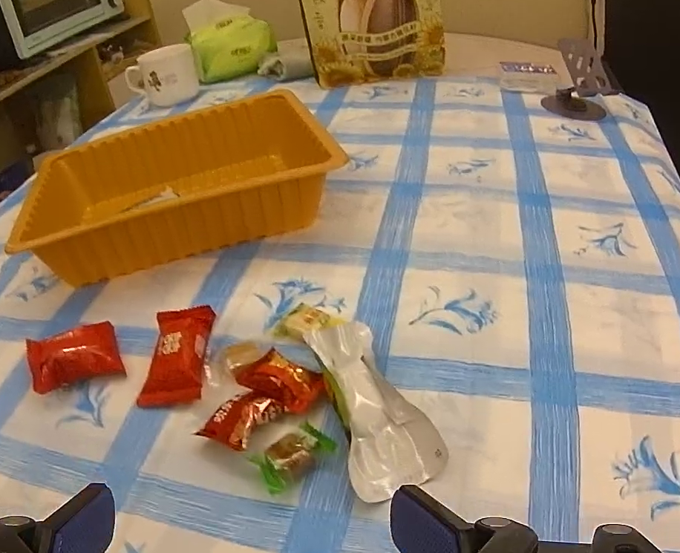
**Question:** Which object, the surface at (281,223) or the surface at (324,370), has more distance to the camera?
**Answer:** surface at (281,223)

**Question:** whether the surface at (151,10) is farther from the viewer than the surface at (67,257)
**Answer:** yes

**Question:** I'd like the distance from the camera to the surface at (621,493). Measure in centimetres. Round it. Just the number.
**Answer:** 25

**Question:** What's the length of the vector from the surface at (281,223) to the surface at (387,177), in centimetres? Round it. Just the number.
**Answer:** 13

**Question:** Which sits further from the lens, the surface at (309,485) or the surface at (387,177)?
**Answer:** surface at (387,177)

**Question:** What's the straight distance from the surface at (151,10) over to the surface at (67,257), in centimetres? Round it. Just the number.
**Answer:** 139

